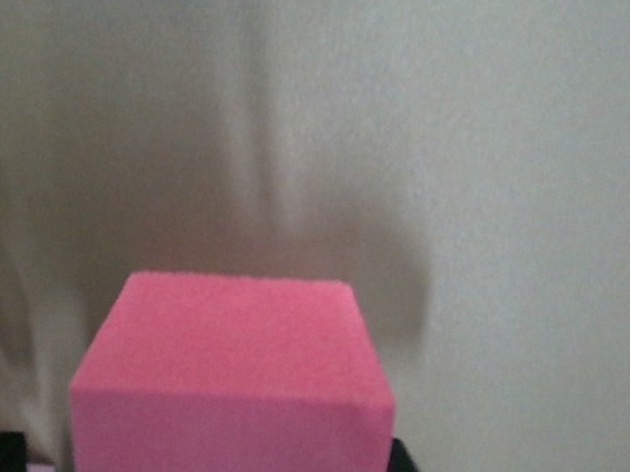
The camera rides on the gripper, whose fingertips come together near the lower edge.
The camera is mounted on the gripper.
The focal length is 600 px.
1. gripper to the red block at 229,438 move?? left right up down fwd back
Give it in inches.
right 0.3, up 1.2, back 2.1
